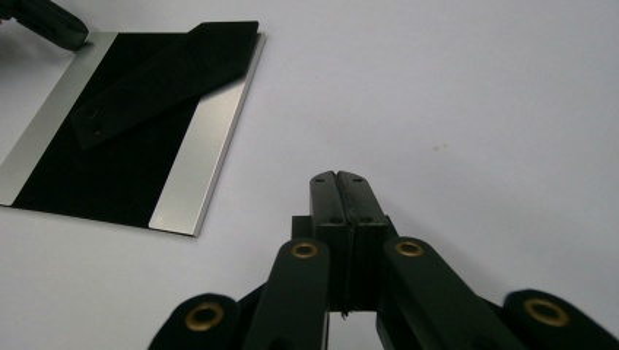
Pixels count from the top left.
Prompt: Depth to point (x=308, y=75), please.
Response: Close to 8.7 inches.

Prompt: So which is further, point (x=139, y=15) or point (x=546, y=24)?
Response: Farther: point (x=139, y=15)

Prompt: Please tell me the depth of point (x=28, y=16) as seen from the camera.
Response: Its depth is about 9.2 inches.

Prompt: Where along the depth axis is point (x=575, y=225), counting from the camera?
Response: Roughly 6.1 inches.

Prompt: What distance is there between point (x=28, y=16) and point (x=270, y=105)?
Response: My estimate is 7.7 inches.

